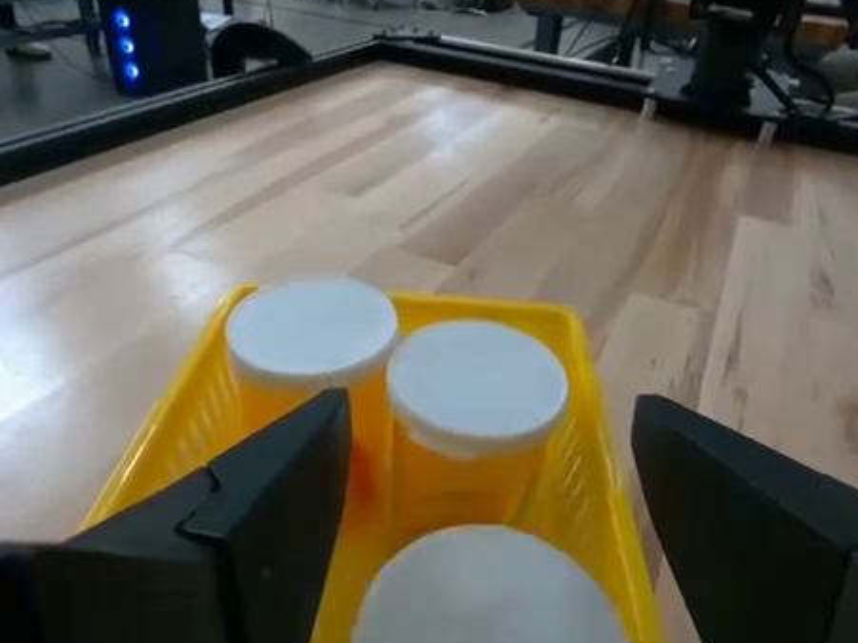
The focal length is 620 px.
**Would someone who claims the yellow basket at (579,512) lies right of the image centre be mistaken?
A: yes B: no**
B

**Is the yellow basket at (579,512) closer to the image's left edge than to its right edge?
A: yes B: no**
B

